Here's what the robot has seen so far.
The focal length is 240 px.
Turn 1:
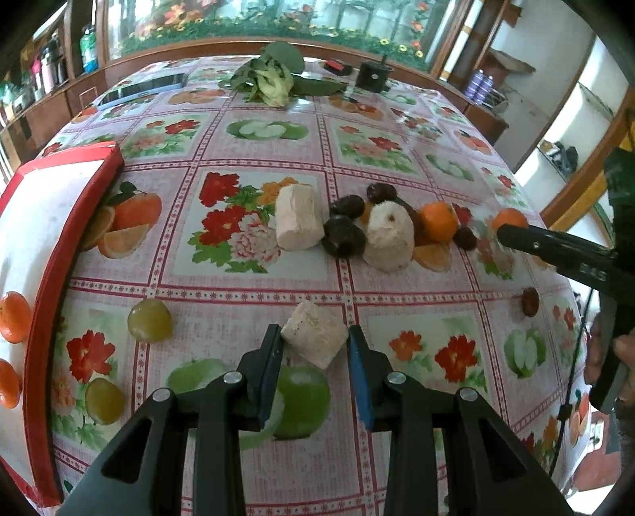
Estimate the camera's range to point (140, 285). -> 4.8 inches
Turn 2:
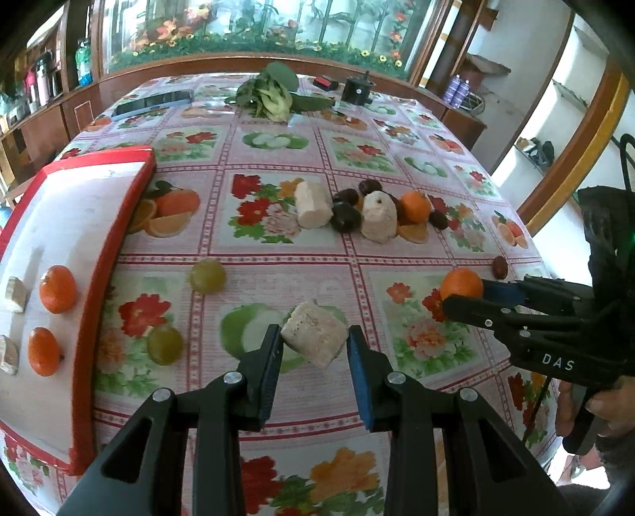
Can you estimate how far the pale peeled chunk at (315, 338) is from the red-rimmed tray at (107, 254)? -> 6.0 inches
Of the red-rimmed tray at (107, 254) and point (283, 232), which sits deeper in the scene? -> point (283, 232)
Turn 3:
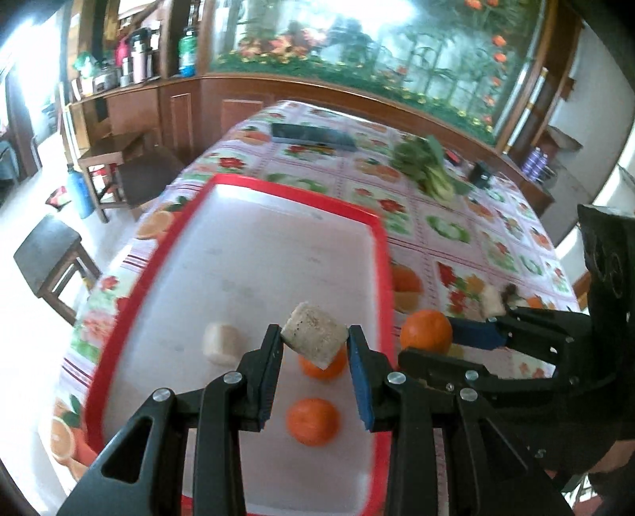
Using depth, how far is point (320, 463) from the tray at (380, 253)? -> 7.6 inches
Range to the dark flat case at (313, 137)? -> 15.9 inches
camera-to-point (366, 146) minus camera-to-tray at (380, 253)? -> 8.4 inches
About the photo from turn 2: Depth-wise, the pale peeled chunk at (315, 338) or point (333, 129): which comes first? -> the pale peeled chunk at (315, 338)
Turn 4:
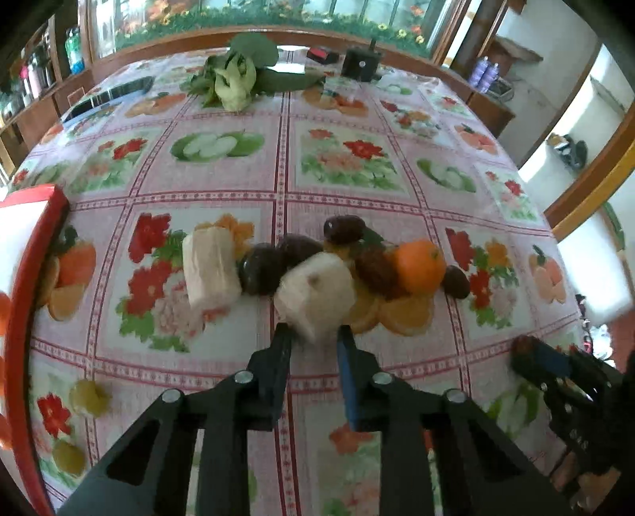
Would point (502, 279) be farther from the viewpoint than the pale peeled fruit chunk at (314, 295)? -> yes
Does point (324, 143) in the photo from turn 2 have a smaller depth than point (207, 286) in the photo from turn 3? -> no
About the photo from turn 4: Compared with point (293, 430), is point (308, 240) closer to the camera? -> no
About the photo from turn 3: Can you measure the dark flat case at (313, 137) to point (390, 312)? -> 14.0 inches
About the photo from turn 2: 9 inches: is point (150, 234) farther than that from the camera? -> no
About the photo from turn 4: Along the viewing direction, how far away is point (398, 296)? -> 5.8 inches
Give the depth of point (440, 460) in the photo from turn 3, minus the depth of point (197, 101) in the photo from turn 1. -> -4.2 inches
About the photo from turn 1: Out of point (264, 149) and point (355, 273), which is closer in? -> point (355, 273)
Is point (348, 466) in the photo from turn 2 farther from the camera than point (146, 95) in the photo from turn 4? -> no
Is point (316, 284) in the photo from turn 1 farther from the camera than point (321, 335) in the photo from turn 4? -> yes
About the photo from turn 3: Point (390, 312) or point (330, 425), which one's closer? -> point (330, 425)
